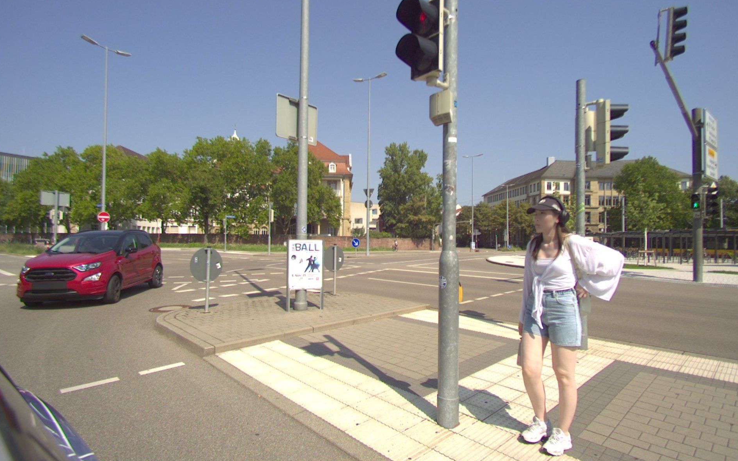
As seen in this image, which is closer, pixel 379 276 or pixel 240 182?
pixel 379 276

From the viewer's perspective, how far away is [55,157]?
7280cm

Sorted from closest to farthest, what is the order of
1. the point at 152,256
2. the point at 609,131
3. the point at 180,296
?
the point at 609,131 < the point at 180,296 < the point at 152,256

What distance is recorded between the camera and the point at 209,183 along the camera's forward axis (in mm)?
48733

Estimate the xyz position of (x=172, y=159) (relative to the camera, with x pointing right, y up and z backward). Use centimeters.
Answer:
(-3388, 1196, -6650)

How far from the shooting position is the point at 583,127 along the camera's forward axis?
5.17 m

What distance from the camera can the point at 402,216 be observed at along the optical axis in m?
78.7

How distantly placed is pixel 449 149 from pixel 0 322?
27.6 feet

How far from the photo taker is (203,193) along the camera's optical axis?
48516 mm

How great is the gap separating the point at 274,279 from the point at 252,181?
5413 centimetres

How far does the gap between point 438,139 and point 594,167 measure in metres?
3.22

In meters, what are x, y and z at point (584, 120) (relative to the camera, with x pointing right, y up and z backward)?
(2.89, 1.43, -5.24)

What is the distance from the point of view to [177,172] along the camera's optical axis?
223ft

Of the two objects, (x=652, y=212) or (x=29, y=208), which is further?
(x=29, y=208)

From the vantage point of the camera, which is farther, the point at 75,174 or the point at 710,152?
the point at 75,174

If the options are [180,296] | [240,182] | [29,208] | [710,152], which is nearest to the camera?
[180,296]

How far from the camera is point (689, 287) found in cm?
1170

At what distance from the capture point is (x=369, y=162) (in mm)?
27117

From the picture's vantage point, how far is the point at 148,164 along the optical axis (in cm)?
6627

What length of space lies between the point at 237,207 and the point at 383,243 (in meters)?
26.8

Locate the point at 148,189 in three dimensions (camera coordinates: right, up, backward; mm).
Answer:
(-39354, 7054, -68709)

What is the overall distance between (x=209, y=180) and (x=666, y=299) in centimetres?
4869

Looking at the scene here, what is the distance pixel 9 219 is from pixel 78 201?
1677cm
